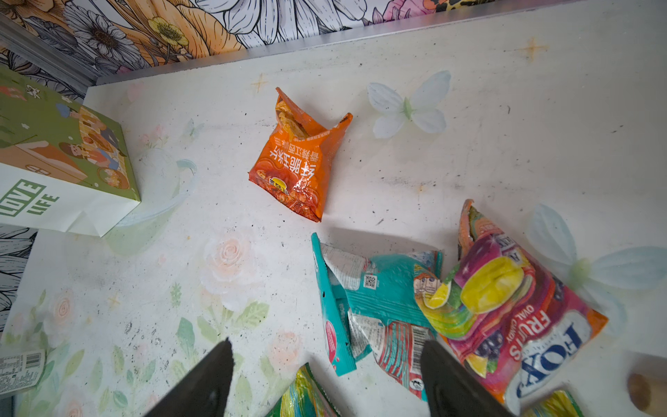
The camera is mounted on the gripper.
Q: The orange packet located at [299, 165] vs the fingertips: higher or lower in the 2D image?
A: higher
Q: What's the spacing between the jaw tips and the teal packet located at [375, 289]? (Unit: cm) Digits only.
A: 13.1
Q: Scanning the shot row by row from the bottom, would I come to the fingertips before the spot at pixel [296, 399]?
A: no
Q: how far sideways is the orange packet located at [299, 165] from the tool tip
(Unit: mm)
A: left 30
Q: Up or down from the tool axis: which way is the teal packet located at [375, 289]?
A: down
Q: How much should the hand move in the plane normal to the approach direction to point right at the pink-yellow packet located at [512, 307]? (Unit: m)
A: right 0.147, down 0.051
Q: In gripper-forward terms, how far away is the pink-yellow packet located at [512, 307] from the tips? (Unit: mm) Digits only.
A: 71
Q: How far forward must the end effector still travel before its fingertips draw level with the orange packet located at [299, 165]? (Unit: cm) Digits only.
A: 21.3
